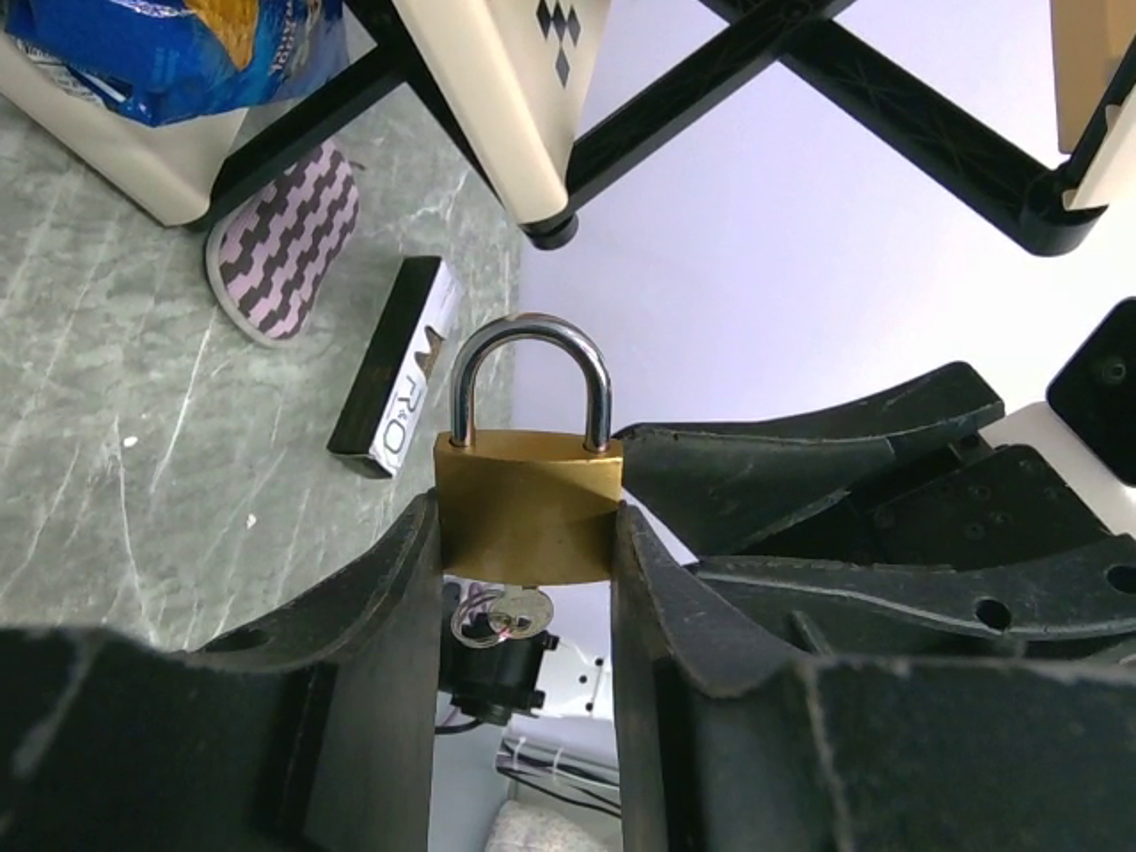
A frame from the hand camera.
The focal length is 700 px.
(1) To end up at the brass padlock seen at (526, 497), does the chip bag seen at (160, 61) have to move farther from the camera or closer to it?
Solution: Closer
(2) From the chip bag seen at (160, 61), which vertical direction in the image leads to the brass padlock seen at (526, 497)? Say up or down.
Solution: Down
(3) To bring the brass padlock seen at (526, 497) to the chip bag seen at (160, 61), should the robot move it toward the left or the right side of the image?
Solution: Left
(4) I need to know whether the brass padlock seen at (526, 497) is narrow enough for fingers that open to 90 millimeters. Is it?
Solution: Yes
